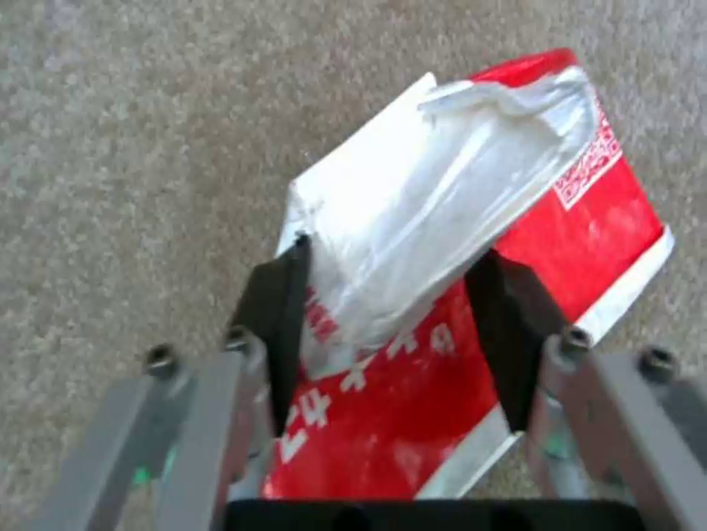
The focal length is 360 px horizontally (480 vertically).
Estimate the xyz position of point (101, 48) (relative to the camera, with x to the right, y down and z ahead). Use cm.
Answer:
(-10.0, -6.5, 13.9)

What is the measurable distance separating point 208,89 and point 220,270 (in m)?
0.054

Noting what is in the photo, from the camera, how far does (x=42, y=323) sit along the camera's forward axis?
12.3 centimetres

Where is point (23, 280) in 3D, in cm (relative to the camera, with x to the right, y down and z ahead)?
(-11.7, 0.3, 12.5)

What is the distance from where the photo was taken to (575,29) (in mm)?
152

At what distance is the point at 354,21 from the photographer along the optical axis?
14.7cm

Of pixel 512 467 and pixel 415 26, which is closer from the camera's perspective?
pixel 512 467

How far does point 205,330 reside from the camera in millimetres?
126

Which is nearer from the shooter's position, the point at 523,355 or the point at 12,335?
the point at 523,355

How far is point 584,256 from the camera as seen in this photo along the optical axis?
127 mm

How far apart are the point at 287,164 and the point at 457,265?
0.069 meters

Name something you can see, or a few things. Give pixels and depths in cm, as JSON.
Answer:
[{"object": "flat red-and-white plastic packet", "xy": [434, 376], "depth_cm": 12.2}]

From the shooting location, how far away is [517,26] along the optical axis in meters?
0.151

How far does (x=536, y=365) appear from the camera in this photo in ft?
0.283

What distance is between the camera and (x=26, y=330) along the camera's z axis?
12.2 cm

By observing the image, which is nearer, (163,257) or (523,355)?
(523,355)

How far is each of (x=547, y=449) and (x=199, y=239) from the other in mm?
120

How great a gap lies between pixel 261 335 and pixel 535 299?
71mm
